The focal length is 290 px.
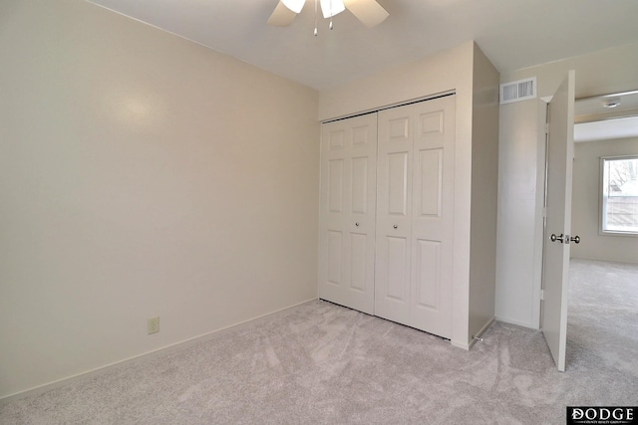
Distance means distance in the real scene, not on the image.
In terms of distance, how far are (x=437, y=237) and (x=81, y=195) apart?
262 centimetres

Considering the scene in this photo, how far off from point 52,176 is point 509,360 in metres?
3.28

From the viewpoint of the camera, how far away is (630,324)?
2756mm

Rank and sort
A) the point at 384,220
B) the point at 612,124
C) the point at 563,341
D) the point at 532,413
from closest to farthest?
the point at 532,413 → the point at 563,341 → the point at 384,220 → the point at 612,124

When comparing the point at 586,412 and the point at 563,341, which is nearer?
the point at 586,412

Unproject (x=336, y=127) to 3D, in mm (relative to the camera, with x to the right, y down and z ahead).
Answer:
(194, -944, 3266)

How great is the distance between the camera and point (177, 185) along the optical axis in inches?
89.4

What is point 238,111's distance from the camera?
2621mm

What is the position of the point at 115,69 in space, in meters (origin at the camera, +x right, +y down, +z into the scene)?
(-1.37, -0.96, 1.96)

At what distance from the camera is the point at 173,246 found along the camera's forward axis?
2264 mm

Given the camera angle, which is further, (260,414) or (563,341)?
(563,341)

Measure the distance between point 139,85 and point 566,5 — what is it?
284 centimetres

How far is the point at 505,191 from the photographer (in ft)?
9.18

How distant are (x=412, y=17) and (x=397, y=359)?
240 cm

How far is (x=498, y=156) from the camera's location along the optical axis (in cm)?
281

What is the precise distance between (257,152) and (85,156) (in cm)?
130

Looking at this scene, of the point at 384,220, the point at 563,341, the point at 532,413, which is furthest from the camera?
the point at 384,220

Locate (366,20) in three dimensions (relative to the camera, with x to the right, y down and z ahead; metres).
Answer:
(0.28, -1.13, 1.72)

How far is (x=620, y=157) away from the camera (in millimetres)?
5453

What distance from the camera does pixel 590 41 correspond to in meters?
2.24

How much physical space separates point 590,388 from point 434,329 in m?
1.00

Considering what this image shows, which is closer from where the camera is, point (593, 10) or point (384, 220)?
point (593, 10)

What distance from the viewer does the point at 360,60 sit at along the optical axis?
8.50 feet
